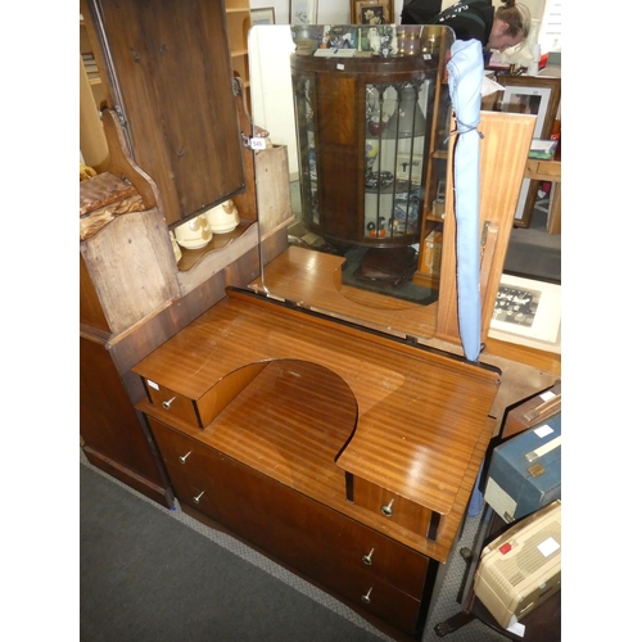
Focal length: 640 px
estimated depth of the blue suitcase near [525, 471] (m)	1.62
camera-to-wooden dressing table top near [383, 385] distance (m)	1.67
the point at [477, 270] depth estimate (m)	1.56
the point at [538, 312] distance from lens (m)	1.78
